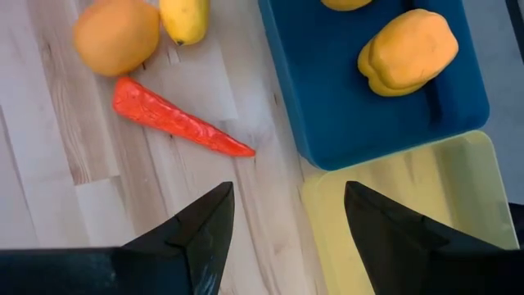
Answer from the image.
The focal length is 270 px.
<question>Is the blue tray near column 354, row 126 to the gripper's left or to its right?
A: left
B: right</question>
<answer>B</answer>
<question>Looking down the gripper's axis, how far ahead of the tips is the blue tray?
A: 199 mm
B: 125 mm</question>
<answer>A</answer>
